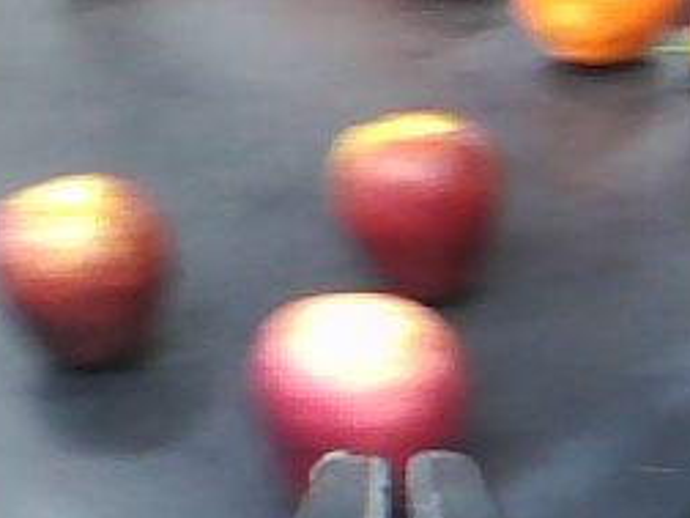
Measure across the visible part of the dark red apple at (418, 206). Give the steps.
True size ~ 7.4 cm
Opposite edges: (332, 206), (496, 206)
Apparent size = 496 - 332 = 164 px
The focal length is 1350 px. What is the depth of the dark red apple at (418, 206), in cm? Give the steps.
Depth = focal length * true size / apparent size = 1350 * 7.4 / 164 = 60.9 cm
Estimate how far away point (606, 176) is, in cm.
73.7
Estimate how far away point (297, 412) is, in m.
0.476
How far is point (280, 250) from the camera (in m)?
0.686
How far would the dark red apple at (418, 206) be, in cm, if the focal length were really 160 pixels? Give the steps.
Depth = focal length * true size / apparent size = 160 * 7.4 / 164 = 7.2 cm
